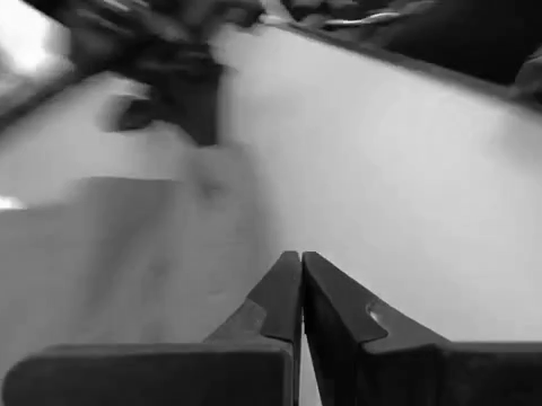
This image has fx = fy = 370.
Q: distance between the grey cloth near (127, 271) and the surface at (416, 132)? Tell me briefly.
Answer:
approx 27 cm
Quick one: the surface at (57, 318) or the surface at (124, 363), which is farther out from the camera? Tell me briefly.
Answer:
My answer is the surface at (57, 318).
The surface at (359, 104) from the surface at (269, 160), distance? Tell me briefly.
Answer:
About 11 cm.
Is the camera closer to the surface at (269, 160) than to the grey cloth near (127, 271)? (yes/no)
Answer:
no
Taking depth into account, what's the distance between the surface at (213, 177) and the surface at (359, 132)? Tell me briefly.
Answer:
Approximately 14 cm.
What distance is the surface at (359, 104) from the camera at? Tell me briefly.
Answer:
Its depth is about 35 cm.
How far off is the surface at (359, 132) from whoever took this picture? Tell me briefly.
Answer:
I'd say 33 cm.
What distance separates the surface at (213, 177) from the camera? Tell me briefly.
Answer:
Estimated at 31 cm.
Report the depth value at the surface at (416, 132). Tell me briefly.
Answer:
The camera is 32 cm from the surface at (416, 132).
